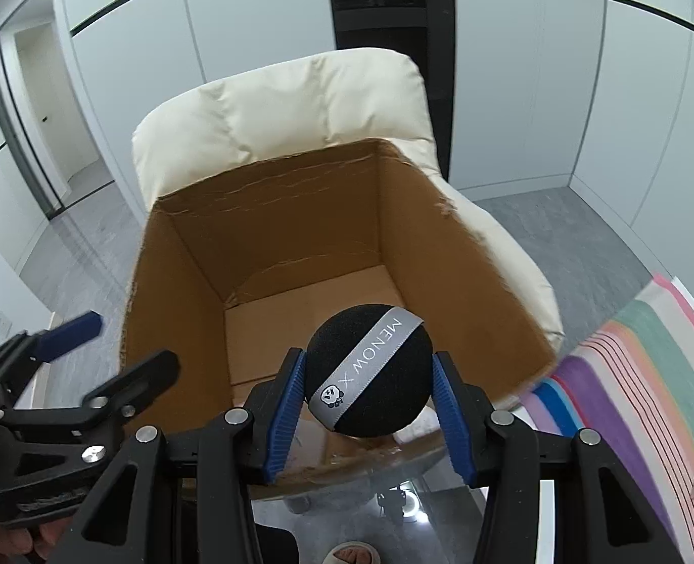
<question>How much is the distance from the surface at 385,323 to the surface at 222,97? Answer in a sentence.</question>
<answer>Going straight from the surface at 385,323 to the surface at 222,97 covers 50.2 cm.</answer>
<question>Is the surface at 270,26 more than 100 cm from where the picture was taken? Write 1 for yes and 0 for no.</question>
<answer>0</answer>
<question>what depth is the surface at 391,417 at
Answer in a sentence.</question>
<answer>The z-distance from the camera to the surface at 391,417 is 10.7 cm.</answer>
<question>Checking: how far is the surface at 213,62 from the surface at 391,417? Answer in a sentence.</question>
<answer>From the surface at 213,62 to the surface at 391,417 it is 92.6 cm.</answer>
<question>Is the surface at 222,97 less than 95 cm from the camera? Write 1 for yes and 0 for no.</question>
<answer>1</answer>
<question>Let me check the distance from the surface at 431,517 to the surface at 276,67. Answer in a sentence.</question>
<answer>The direct distance between the surface at 431,517 and the surface at 276,67 works out to 97.8 cm.</answer>
